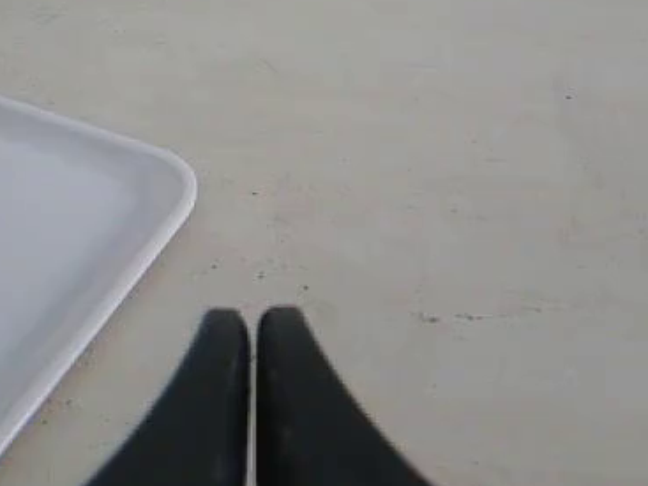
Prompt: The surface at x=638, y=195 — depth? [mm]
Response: 423 mm

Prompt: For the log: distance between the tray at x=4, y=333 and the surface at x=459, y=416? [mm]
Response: 172 mm

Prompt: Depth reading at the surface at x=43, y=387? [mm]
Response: 310 mm

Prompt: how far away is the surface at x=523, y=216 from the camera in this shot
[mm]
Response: 405 mm

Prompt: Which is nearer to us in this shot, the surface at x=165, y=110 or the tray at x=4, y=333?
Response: The tray at x=4, y=333

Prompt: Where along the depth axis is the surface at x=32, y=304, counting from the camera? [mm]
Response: 344 mm

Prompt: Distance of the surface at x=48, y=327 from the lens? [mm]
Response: 337 mm

